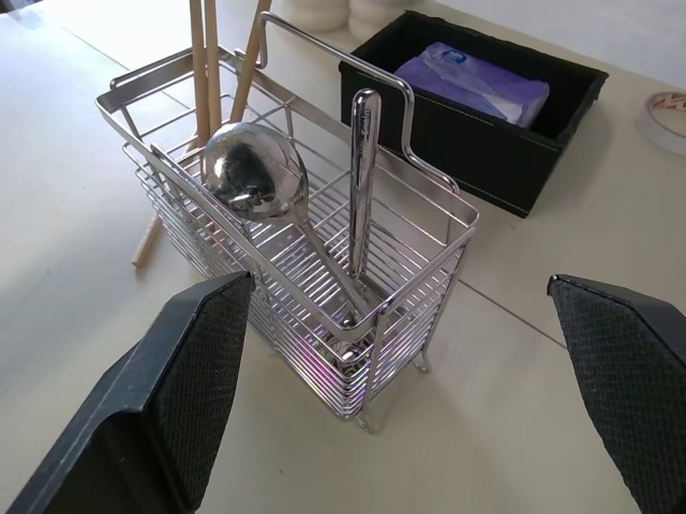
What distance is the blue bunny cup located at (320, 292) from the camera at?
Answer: I can't answer that: there isn't a blue bunny cup in the photo.
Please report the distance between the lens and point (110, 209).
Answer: 367 mm.
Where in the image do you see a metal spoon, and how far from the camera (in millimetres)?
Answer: (254, 170), 182 mm
